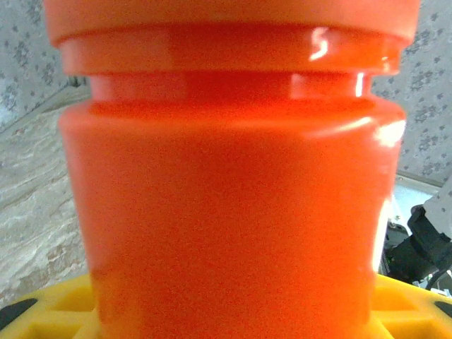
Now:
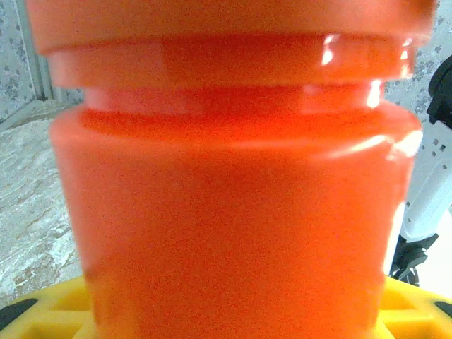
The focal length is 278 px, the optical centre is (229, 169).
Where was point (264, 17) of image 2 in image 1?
moved
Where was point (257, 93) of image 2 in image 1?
moved
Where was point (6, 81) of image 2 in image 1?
[43, 66]
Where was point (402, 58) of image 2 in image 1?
moved
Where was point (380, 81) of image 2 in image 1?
moved
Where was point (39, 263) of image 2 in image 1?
[69, 241]
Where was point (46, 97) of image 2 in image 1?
[79, 84]
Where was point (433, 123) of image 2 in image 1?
out of view
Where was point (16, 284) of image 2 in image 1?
[49, 259]
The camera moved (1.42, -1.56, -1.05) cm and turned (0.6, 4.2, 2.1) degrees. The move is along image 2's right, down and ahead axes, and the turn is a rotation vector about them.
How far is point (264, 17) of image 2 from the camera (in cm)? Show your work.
Same point in image 1: it moved, so can't triangulate
Depth by eye ~ 4.2 cm
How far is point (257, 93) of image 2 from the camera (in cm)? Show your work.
Same point in image 1: it moved, so can't triangulate
Depth by eye ~ 4.7 cm
